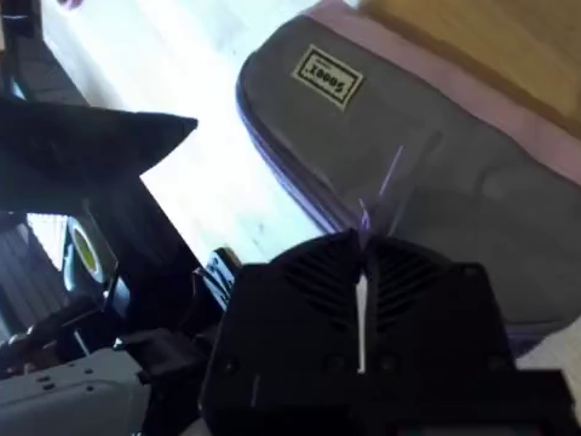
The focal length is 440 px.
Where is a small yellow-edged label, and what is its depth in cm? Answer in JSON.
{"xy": [323, 73], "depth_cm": 23.8}
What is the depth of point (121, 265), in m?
0.648
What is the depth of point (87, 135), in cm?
20.1
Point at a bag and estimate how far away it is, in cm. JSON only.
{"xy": [396, 144], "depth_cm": 22.2}
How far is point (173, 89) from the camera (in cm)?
45.9
